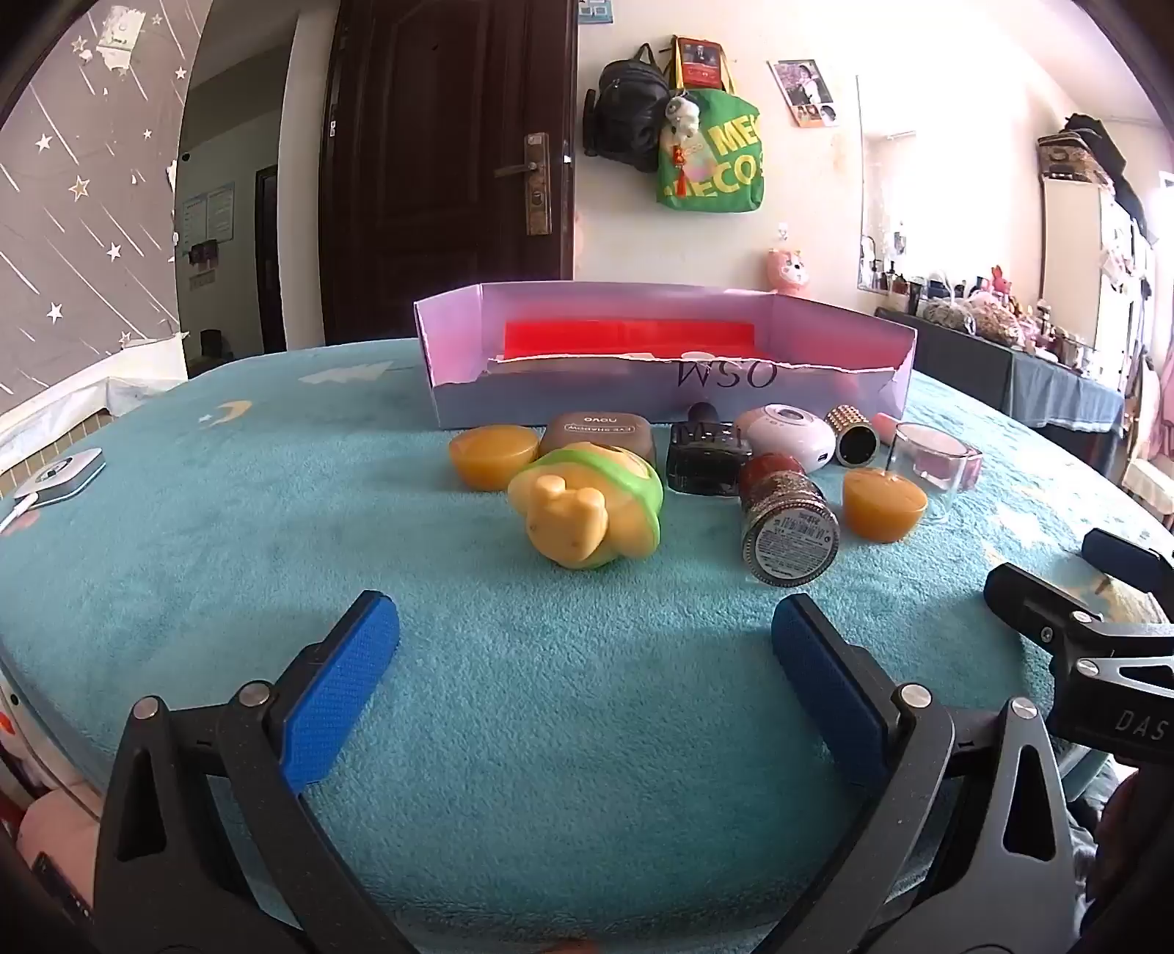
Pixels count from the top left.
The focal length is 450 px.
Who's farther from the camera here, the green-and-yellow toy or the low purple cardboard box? the low purple cardboard box
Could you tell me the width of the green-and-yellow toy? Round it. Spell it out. four centimetres
